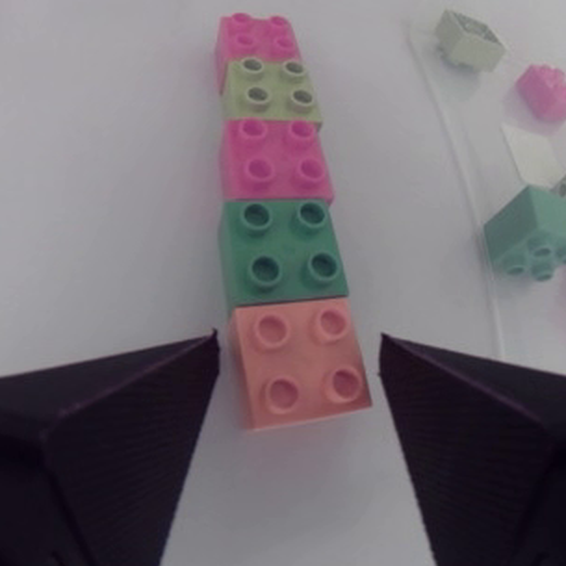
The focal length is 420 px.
Weighing the pink brick @ [273, 158] against the orange brick @ [294, 340] for camera distance, the nearer is the orange brick.
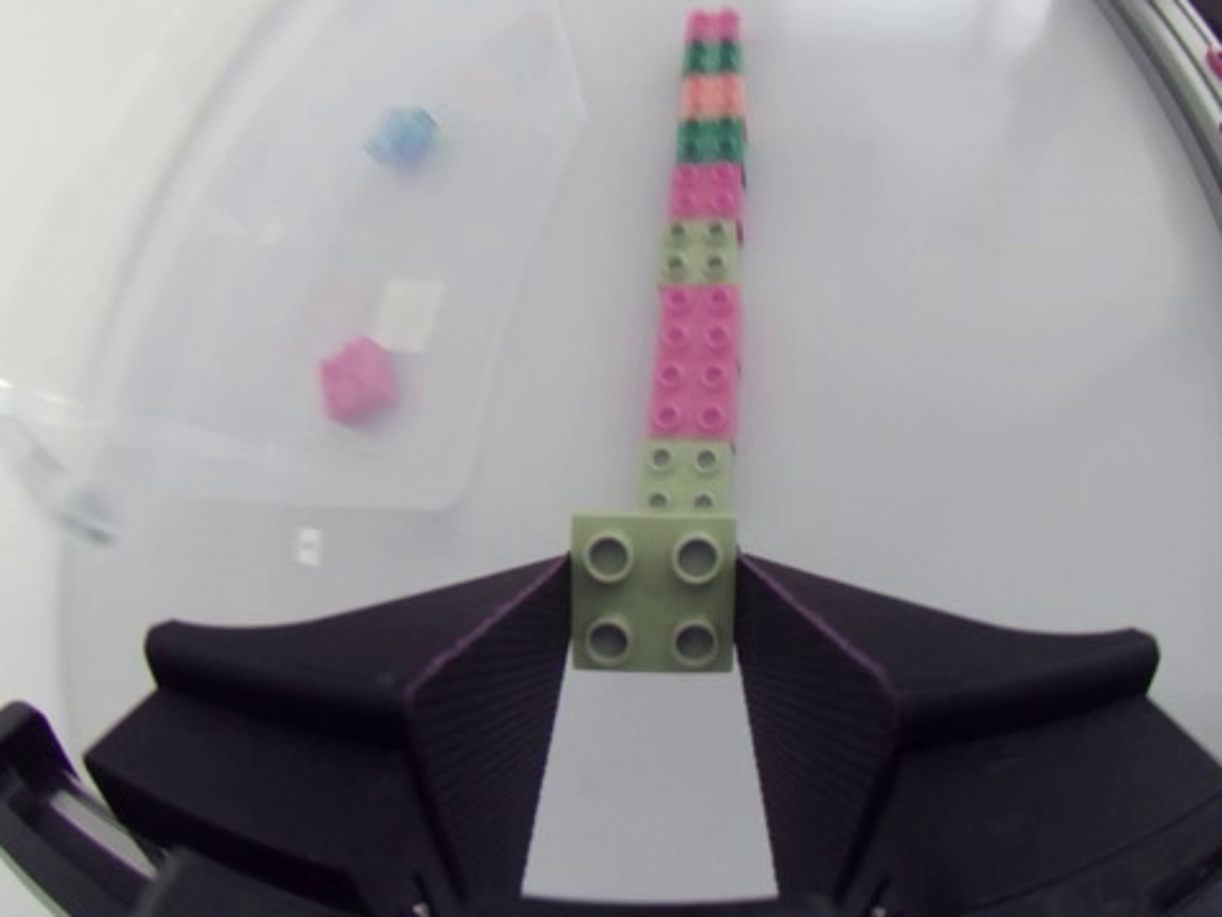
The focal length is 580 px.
Weighing the pink brick @ [701, 314] against the green end brick @ [655, 561] for camera distance, the nearer is the green end brick.
